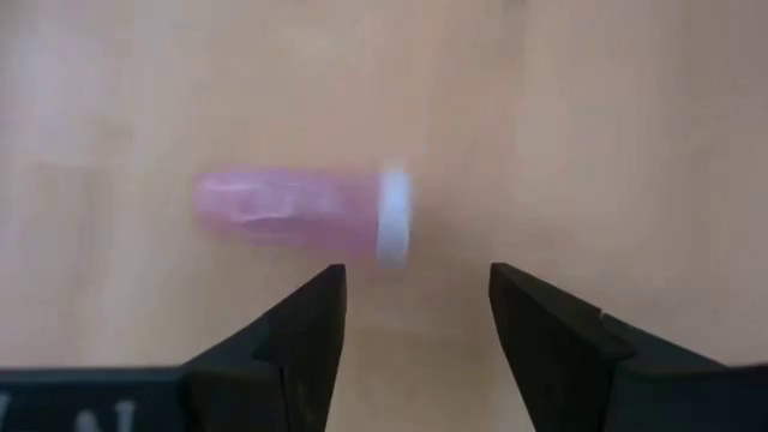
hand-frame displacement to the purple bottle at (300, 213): left: 1.6 inches, then up: 0.4 inches, then forward: 1.3 inches
